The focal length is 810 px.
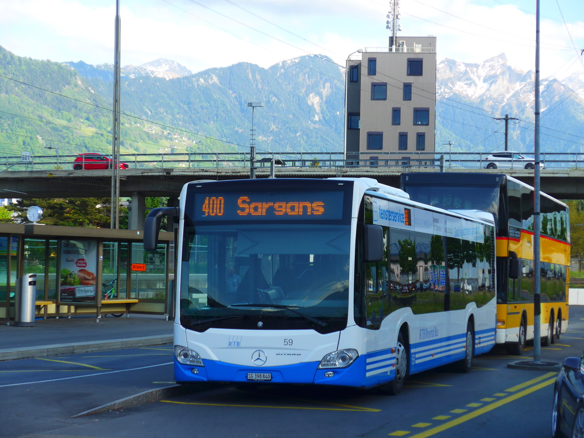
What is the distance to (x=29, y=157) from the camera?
53906 millimetres

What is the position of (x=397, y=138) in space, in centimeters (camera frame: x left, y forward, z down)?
(-982, 7544, -747)

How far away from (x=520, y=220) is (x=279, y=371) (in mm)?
11499

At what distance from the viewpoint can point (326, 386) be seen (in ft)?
34.6

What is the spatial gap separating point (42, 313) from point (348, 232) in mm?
17439

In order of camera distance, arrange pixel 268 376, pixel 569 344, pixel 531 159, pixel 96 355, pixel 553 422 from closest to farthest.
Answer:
pixel 553 422, pixel 268 376, pixel 96 355, pixel 569 344, pixel 531 159

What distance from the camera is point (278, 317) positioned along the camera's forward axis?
9.88m

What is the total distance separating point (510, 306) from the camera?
18953mm

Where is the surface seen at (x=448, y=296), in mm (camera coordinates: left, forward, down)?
(-2726, 14164, 1344)

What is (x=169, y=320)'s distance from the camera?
89.0 ft

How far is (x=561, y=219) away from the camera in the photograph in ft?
82.3

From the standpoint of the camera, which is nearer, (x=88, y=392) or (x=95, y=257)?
(x=88, y=392)

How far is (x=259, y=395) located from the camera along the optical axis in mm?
11320

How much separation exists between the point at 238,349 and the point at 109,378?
3624 millimetres

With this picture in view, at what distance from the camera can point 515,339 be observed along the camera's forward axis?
19.0 meters

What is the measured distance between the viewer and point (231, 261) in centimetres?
1016

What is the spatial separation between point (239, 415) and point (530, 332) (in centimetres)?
1290

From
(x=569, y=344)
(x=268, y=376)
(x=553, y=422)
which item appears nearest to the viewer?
(x=553, y=422)

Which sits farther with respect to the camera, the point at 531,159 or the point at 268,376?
the point at 531,159

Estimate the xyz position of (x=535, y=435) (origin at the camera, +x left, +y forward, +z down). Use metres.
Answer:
(-2.55, 8.52, 2.27)

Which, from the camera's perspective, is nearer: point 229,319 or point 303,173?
point 229,319

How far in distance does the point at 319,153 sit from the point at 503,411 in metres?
42.5

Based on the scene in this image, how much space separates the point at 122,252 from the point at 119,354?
1021 cm
